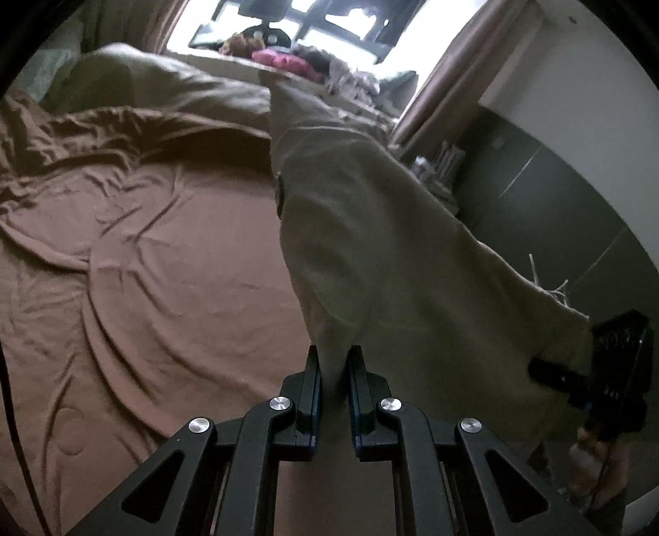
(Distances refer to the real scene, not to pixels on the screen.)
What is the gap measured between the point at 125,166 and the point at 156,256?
29.5cm

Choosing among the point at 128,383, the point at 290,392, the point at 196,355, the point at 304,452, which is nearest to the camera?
the point at 304,452

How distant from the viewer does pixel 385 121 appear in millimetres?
1446

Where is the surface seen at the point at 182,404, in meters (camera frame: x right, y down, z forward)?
(-0.149, 0.133, 0.209)

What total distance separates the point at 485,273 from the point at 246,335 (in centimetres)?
26.5

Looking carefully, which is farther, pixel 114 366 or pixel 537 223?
pixel 537 223

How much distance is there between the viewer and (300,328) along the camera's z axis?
1.129ft

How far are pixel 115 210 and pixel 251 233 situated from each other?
25.5cm

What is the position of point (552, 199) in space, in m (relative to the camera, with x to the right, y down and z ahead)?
(1.234, -0.408, 1.050)

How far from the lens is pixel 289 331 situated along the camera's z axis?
0.335 meters

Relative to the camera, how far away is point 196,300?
306mm

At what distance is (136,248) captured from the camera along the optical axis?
31.0cm

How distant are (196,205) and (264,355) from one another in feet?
0.994

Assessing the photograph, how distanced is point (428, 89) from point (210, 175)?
1.403m

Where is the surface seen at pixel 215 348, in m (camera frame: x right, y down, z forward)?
(-0.130, 0.090, 0.271)

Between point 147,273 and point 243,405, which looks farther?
point 147,273

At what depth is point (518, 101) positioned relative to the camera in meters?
1.142

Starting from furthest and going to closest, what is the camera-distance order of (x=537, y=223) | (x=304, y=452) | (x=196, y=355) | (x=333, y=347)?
(x=537, y=223), (x=196, y=355), (x=333, y=347), (x=304, y=452)

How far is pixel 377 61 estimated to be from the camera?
175.1 centimetres

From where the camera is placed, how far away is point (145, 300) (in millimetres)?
269

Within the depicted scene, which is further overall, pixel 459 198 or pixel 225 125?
pixel 459 198

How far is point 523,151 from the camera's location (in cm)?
117.2

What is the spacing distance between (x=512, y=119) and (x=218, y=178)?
69.10 inches
